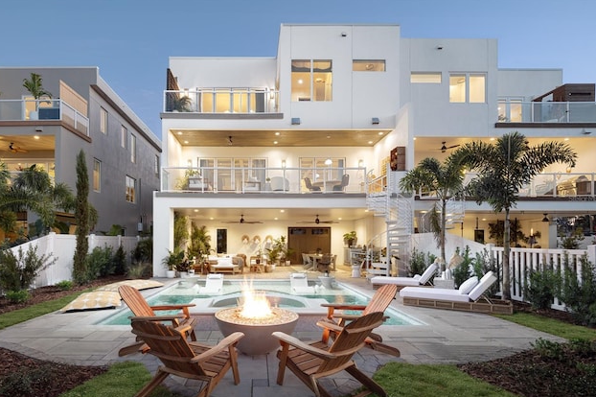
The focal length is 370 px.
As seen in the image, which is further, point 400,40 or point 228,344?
point 400,40

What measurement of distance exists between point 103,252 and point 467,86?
17089 millimetres

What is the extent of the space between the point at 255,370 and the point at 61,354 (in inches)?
104

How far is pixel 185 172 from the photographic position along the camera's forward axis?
49.5 feet

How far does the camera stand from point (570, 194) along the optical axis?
51.2 ft

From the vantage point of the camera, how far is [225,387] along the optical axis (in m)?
3.72

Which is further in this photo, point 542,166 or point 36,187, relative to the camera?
point 36,187

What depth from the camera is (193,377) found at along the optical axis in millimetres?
3349

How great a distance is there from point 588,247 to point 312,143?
42.6 feet

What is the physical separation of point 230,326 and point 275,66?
676 inches

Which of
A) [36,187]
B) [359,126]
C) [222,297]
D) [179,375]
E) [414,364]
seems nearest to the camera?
[179,375]

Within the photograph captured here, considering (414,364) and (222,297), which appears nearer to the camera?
(414,364)

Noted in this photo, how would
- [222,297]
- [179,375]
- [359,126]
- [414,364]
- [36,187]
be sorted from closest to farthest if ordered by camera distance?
[179,375]
[414,364]
[222,297]
[36,187]
[359,126]

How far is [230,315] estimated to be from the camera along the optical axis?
5054 mm

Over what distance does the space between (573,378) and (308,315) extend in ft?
12.7

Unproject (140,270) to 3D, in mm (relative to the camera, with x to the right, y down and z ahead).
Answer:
(-5865, 2689, 13665)

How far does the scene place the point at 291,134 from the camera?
55.9ft

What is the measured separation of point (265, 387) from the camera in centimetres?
375

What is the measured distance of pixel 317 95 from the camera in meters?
17.2

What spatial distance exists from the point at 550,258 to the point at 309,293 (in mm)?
5960

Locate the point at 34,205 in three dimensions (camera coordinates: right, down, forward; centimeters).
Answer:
(-807, 22, 1121)

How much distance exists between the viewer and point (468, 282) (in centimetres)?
838

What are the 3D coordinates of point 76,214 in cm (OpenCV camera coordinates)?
(-696, 49, 1151)
